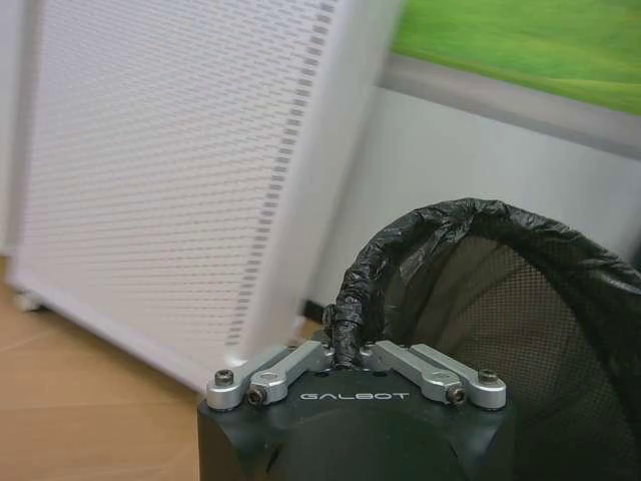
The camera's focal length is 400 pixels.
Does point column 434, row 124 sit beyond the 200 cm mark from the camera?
Nope

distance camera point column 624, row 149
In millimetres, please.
Depth: 733 mm.

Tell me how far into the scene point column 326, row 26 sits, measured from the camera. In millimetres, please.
Roughly 459 mm.

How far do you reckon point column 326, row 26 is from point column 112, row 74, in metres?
About 0.321 m, straight-line.

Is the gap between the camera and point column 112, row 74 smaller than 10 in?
Nope

